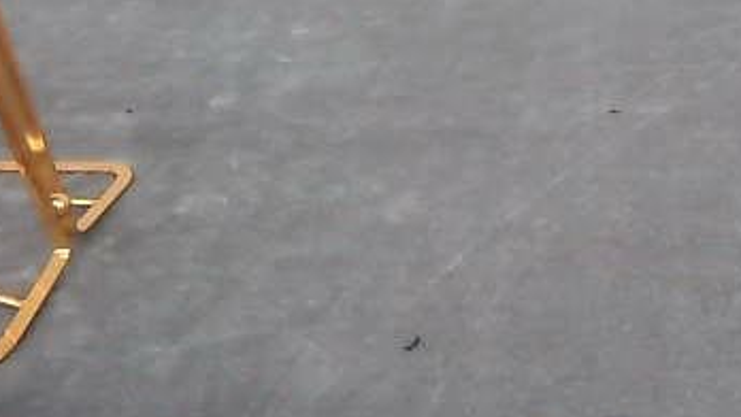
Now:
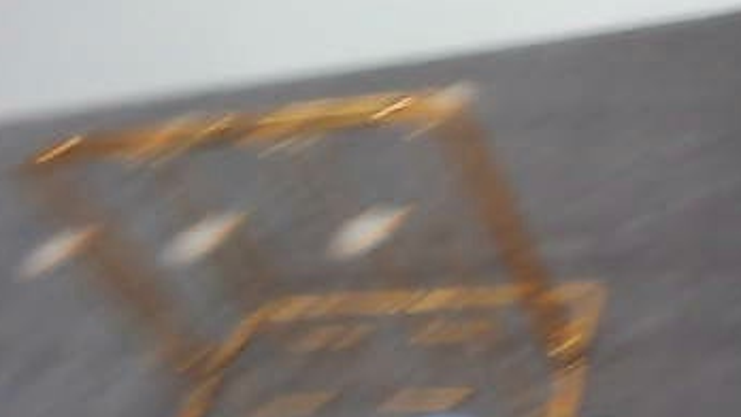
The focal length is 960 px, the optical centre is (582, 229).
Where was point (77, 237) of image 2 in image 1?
out of view
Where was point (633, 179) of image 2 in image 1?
[219, 63]
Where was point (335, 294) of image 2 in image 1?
out of view
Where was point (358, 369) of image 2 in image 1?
out of view
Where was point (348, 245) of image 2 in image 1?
out of view
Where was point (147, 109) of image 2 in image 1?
out of view
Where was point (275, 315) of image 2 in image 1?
out of view
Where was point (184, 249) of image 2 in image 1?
out of view
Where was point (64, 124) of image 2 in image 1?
out of view
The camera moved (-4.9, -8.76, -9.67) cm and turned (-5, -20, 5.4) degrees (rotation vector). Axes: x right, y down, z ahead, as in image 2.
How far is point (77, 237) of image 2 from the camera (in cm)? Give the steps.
Same point in image 1: out of view, so can't triangulate
Estimated depth ≈ 45.6 cm
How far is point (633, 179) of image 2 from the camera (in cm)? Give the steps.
Same point in image 1: (219, 63)
Lens distortion: small
With the camera's turn undone = (219, 63) rotated by (5, 20, -5.4) degrees = (550, 7)
Shift in y = 7 - 179 = -172 px
Pixels from centre = 7 - 229 = -222 px
Depth = (focal length × move down - pixels from centre × move ahead) / shift = (960 × (-8.76) - (-222) × (-9.67)) / (-172) = (-8409.6 - 2146.74) / (-172) = -10556.34 / (-172) = 61.4 cm
